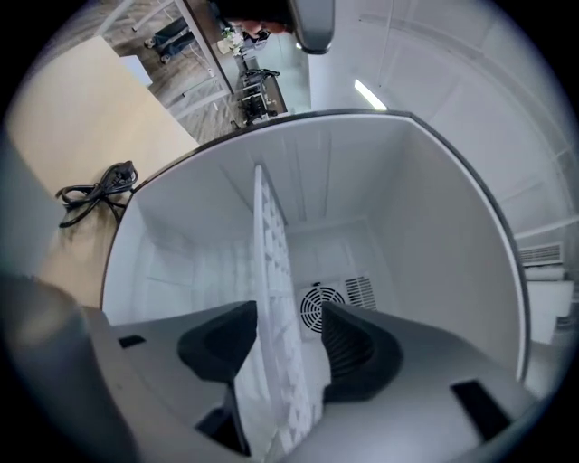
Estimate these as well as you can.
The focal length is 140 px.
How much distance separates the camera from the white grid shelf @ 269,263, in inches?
Approximately 4 inches.
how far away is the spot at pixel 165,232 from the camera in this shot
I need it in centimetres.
19 centimetres.
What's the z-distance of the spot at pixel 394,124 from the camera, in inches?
Depth: 4 inches.
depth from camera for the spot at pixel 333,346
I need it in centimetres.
The depth is 7 centimetres.
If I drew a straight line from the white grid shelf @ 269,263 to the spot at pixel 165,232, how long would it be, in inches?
~9 inches
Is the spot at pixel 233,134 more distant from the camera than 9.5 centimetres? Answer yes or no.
Yes
